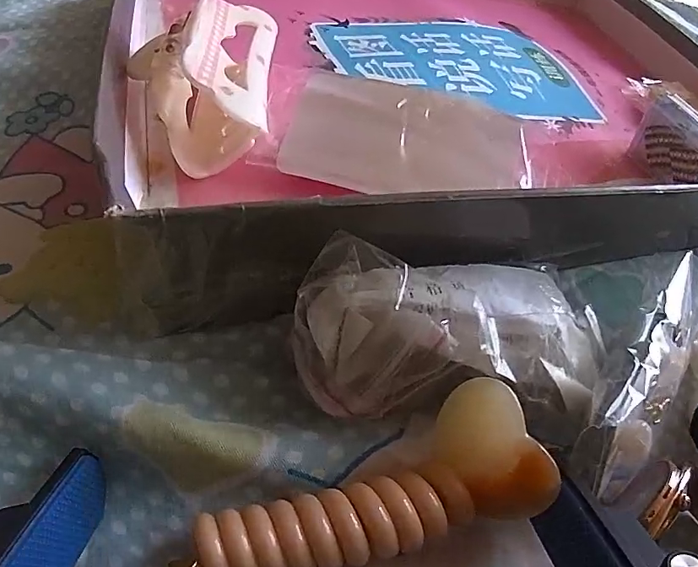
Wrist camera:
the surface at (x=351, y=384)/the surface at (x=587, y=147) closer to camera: the surface at (x=351, y=384)
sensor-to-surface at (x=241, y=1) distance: 23.1 cm
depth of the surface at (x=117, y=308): 11.9 cm
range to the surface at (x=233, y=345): 11.8 cm
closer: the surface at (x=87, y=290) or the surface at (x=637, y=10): the surface at (x=87, y=290)
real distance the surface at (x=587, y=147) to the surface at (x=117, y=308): 18.2 cm
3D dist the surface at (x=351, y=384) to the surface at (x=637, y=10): 31.9 cm
